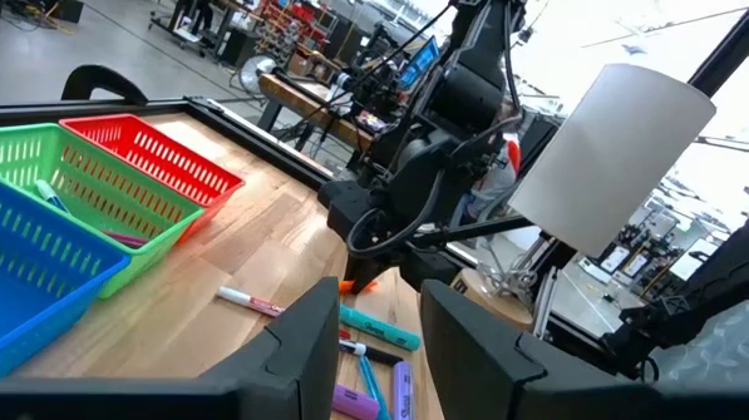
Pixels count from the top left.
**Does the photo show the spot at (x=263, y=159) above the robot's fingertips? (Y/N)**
Y

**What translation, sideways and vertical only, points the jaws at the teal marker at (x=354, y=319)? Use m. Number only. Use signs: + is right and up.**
-0.007, -0.186

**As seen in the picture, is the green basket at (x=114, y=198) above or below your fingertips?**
above

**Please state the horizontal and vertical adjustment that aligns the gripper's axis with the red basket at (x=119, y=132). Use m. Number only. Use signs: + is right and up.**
-0.267, 0.004

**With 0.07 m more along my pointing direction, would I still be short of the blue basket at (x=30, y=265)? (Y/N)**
Y

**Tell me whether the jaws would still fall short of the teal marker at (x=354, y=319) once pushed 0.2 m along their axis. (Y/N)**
Y

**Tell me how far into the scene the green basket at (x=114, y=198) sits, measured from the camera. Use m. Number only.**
0.367

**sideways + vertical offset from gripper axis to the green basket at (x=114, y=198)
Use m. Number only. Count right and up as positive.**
-0.225, -0.044

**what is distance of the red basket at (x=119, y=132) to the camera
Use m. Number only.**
0.447

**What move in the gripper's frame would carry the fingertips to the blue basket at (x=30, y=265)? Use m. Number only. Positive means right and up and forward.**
-0.224, -0.059, 0.146

